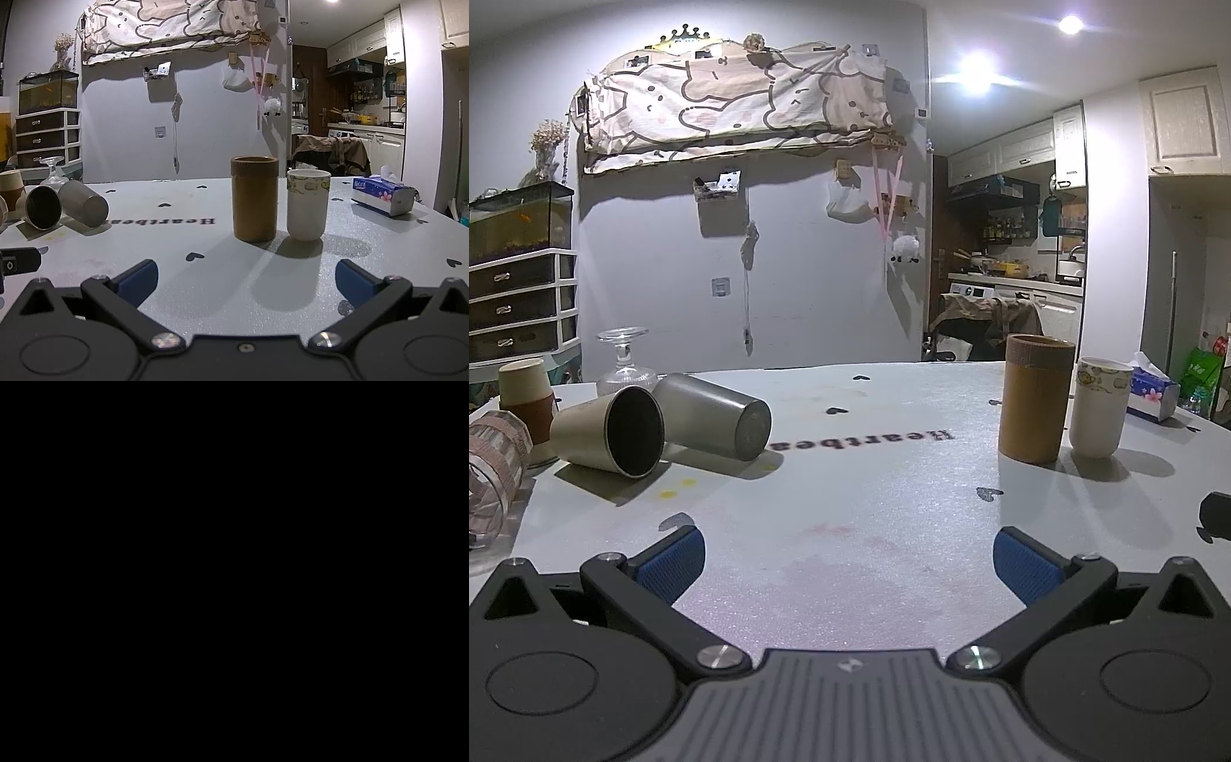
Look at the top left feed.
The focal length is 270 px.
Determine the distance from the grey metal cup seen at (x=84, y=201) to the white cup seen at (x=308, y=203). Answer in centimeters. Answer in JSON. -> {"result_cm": 35.9}
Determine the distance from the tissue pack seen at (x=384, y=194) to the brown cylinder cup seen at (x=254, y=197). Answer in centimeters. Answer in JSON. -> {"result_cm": 27.1}
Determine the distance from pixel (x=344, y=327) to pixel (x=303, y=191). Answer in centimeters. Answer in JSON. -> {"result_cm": 31.2}
